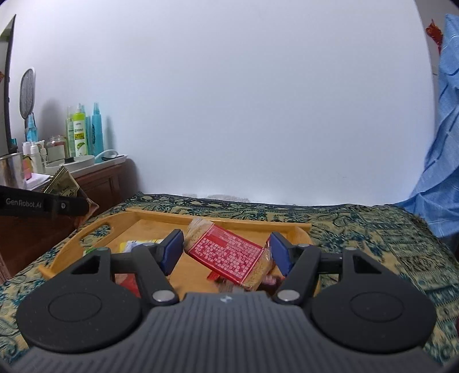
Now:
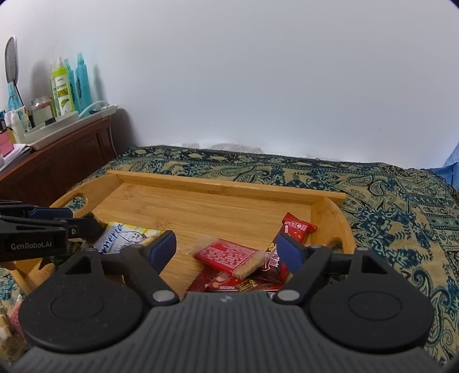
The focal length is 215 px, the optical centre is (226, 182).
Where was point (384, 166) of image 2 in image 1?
[350, 206]
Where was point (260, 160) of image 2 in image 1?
[248, 207]
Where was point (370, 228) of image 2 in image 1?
[331, 246]
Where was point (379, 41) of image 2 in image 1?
[344, 104]
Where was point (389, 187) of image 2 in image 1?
[351, 220]
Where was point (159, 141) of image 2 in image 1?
[161, 190]
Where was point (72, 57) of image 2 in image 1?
[88, 105]
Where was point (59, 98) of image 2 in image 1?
[76, 140]
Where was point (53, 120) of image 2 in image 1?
[72, 159]
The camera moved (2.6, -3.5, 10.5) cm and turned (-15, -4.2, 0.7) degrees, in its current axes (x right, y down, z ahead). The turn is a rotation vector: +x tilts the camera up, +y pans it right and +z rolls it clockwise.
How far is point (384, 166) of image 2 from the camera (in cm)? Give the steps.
In image 1: (350, 206)
Lens distortion: too large to triangulate
Estimated depth ~ 36.0 cm
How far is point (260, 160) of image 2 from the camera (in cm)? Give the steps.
In image 1: (248, 207)
Lens distortion: small
Without the rotation = (248, 207) rotated by (15, 4.2, -0.7) degrees = (264, 150)
Disparity in y = 150 - 160 = -10 px
Pixels from centre = 150 - 182 = -32 px
Depth = (focal length * move down - pixels from centre * move ahead) / disparity = (215 * (-3.5) - (-32) * 10.5) / (-10) = (-752.5 - (-336)) / (-10) = -416.5 / (-10) = 41.6 cm
